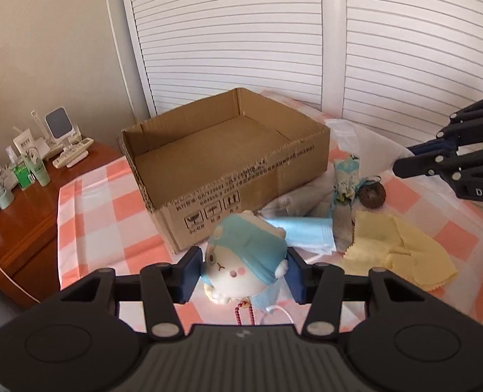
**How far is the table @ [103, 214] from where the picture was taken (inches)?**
about 14.3 in

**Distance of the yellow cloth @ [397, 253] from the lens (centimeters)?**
about 25.3 cm

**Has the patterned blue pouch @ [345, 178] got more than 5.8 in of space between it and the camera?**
yes

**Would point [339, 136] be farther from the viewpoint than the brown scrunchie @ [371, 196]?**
yes

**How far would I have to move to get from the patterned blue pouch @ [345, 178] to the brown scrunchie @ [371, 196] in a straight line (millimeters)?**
about 42 mm

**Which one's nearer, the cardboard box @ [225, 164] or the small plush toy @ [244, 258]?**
the small plush toy

